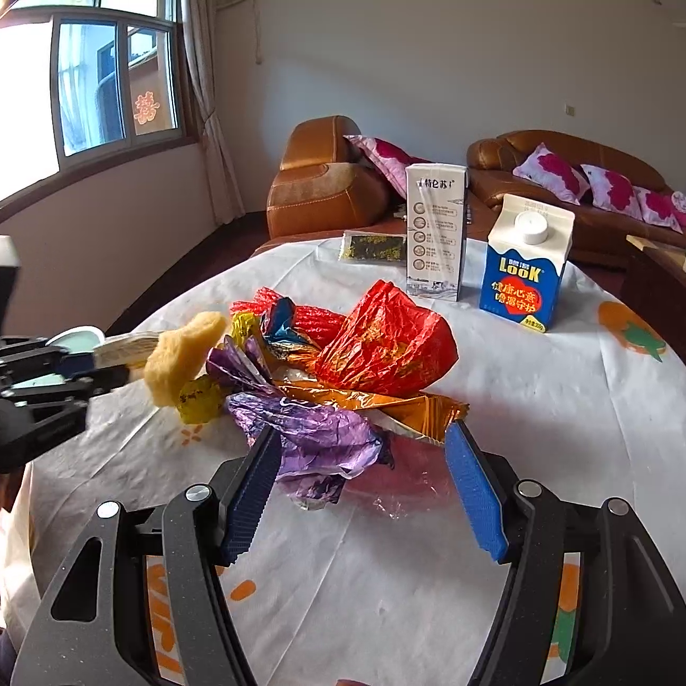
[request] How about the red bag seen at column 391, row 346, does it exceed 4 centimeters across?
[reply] yes
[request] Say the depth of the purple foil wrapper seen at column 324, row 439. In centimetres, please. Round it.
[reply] 14
